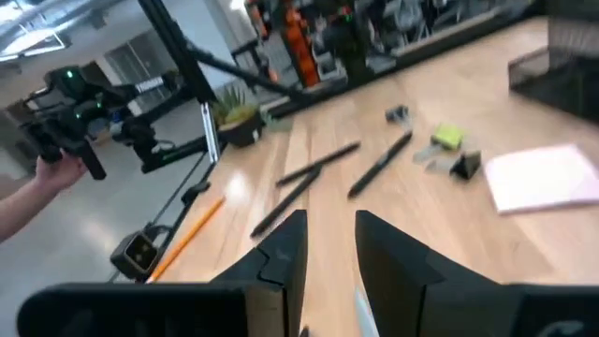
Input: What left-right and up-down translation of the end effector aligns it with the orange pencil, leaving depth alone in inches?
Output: 7.8 inches left, 8.3 inches down
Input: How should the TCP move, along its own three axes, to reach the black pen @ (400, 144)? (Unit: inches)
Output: 4.9 inches right, 2.3 inches down, 12.1 inches forward
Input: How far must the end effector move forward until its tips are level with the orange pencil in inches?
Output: Around 9.5 inches
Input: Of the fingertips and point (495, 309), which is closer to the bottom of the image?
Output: Point (495, 309)
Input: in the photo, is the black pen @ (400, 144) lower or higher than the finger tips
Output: Higher
